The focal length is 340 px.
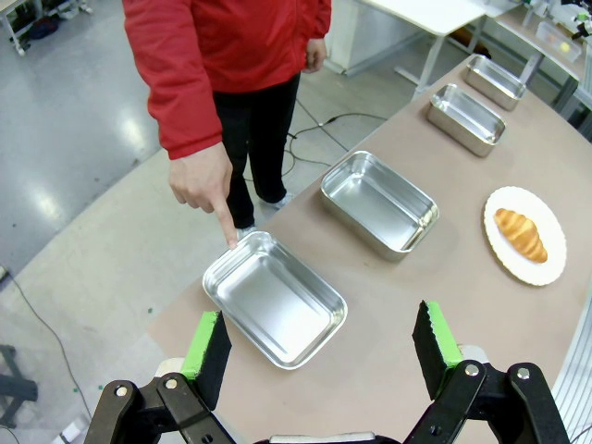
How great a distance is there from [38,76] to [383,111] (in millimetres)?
2950

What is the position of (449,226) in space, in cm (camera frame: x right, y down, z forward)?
(28.2, -0.2, 57.6)

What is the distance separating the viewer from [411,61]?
2319 mm

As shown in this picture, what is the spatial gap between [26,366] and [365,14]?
2702 mm

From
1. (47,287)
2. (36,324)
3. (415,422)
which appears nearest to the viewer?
(415,422)

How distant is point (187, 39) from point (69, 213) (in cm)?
158.7

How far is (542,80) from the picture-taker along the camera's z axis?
2466 millimetres

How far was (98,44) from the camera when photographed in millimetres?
2342

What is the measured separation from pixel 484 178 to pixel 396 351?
42.4 cm

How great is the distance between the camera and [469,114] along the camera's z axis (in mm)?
725

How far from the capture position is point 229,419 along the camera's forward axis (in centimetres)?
40.8

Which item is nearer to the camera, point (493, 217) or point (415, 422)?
point (415, 422)

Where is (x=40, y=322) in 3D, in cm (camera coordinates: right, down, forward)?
(-125.1, 46.6, 125.5)

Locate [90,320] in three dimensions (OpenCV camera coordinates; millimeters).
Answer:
(-942, 427, 1295)

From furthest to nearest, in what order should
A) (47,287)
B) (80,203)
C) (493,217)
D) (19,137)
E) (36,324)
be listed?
1. (19,137)
2. (80,203)
3. (47,287)
4. (36,324)
5. (493,217)

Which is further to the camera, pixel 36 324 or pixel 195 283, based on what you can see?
pixel 36 324

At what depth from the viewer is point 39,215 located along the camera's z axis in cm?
153.1

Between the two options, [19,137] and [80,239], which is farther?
[19,137]

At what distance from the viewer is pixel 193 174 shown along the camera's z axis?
45.1 cm

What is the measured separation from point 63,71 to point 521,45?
4.326 metres

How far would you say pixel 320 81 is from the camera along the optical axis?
209.6 cm

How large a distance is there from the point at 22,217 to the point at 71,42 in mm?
2070

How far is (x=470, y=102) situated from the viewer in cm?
70.4
